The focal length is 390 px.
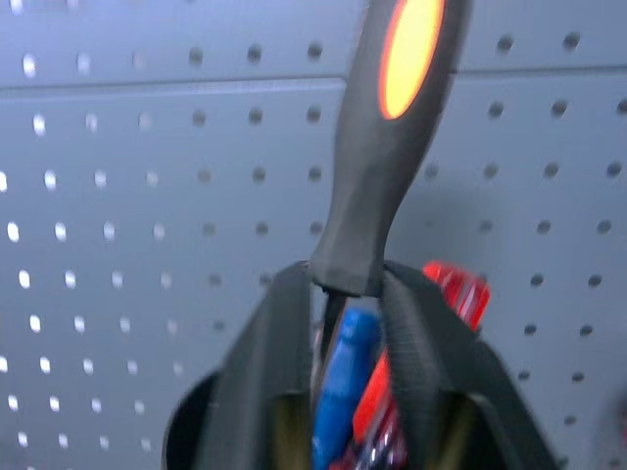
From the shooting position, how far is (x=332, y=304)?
4.01 inches

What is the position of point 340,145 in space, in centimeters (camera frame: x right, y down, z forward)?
(0.6, -2.2, 9.4)

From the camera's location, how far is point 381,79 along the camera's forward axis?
0.283 feet

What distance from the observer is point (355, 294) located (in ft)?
0.308

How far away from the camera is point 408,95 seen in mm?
85

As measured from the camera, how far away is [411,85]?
85 mm

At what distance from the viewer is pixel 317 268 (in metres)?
0.098

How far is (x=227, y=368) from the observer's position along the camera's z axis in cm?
6.8

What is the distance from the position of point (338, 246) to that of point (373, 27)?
0.170 feet

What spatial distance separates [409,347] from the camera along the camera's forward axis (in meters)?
0.073

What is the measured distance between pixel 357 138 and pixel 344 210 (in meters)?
0.017

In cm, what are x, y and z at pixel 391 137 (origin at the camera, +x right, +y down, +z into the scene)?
(1.7, -2.2, 8.7)

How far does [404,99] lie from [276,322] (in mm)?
55

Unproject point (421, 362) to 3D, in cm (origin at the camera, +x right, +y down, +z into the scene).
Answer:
(1.9, 2.2, 6.8)

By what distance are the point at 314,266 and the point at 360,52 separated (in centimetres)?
5.3

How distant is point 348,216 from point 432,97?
0.108 feet

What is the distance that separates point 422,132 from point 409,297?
38 millimetres

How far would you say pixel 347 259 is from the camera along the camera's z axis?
0.309 feet
